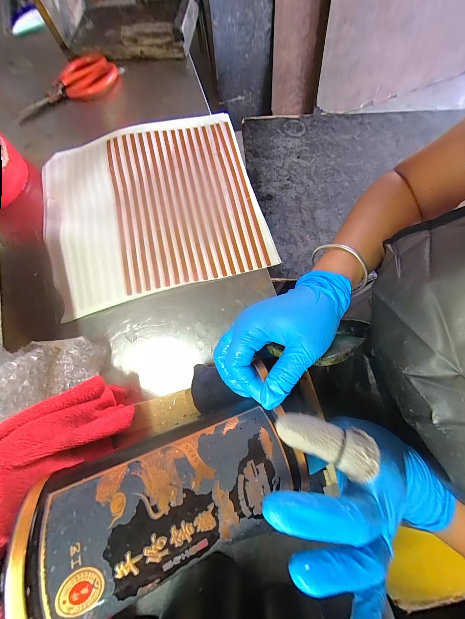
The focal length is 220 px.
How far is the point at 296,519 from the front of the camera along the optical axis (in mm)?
121

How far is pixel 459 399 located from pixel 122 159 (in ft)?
1.54

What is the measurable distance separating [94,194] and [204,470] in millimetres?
388

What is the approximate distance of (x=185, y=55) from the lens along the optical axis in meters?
0.40

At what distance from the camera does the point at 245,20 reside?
93.1cm

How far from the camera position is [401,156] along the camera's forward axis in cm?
77.2

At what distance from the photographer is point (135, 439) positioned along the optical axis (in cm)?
24.6

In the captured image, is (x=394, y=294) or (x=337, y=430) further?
(x=394, y=294)

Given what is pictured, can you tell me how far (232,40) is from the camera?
96.6 centimetres

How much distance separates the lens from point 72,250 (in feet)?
1.03

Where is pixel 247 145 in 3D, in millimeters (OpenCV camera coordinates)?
(50, -555, 757)

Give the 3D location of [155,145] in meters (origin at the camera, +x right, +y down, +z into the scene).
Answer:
(-0.121, -0.259, 0.353)

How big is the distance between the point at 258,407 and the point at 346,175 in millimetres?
845

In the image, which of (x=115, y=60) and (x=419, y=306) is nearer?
(x=419, y=306)

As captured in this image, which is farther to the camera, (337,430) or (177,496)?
(337,430)

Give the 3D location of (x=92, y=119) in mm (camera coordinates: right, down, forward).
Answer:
(-266, -359, 423)

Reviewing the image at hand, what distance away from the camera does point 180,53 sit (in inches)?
15.72

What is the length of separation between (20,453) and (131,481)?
8.2cm

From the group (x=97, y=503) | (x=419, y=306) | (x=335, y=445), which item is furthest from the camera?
(x=419, y=306)

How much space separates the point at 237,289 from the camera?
0.30 m

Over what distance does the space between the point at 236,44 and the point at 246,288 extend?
132.0cm

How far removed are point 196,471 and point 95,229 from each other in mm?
334

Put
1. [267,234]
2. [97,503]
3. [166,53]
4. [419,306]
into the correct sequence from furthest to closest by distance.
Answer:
[166,53], [267,234], [419,306], [97,503]
